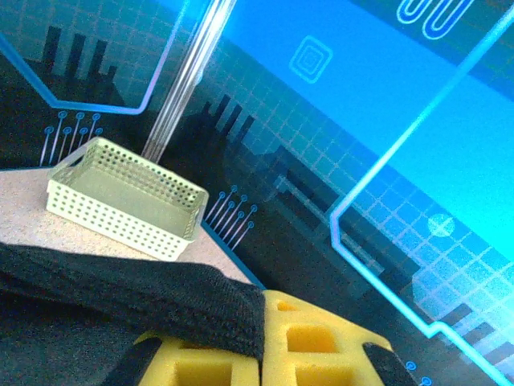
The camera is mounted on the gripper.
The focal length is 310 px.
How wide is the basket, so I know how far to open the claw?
11.7in
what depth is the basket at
28.4in
